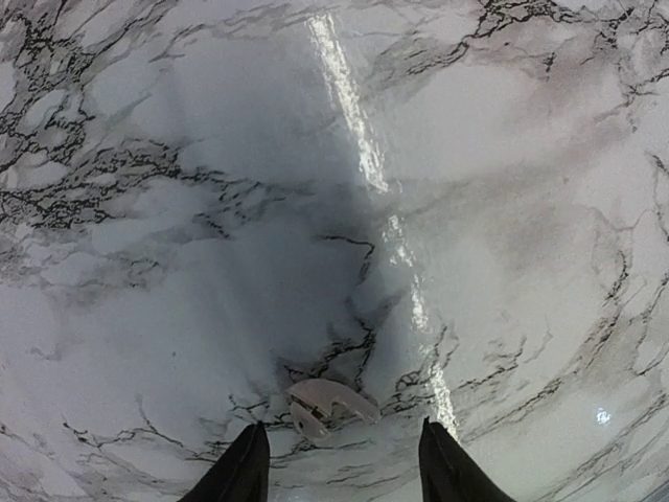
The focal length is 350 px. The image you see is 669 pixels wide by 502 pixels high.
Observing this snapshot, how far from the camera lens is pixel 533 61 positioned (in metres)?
0.087

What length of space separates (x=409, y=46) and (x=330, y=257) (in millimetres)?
65

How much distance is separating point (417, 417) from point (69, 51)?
177 mm

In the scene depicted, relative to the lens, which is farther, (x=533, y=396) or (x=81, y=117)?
(x=533, y=396)

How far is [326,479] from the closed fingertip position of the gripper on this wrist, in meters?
0.047

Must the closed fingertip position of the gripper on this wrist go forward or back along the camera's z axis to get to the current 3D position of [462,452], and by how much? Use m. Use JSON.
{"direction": "back", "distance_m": 0.020}

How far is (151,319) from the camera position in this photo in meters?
0.104

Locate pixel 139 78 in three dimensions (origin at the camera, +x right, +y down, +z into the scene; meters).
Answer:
(-0.061, -0.054, 0.085)

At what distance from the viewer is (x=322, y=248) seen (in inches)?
3.93

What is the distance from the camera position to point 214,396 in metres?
0.111

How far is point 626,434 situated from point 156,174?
0.242 meters

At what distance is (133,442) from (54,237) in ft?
0.291

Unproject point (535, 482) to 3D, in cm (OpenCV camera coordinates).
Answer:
(9.6, 11.1, 13.2)

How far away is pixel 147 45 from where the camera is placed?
0.082 meters

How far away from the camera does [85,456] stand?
121 millimetres

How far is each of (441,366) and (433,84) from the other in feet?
0.289

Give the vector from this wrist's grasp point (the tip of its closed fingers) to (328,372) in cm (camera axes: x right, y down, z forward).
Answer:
(-0.5, -1.6, 1.7)

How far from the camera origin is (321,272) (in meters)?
0.102

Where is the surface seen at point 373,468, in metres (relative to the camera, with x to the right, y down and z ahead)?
(0.013, 0.082, 0.122)

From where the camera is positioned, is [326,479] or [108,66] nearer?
[108,66]

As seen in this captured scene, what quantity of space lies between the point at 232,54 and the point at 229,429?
0.124 meters

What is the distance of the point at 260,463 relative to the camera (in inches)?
3.30

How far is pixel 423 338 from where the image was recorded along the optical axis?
0.108 metres

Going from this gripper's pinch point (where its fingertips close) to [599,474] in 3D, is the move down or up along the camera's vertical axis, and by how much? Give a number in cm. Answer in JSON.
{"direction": "down", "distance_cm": 6.9}
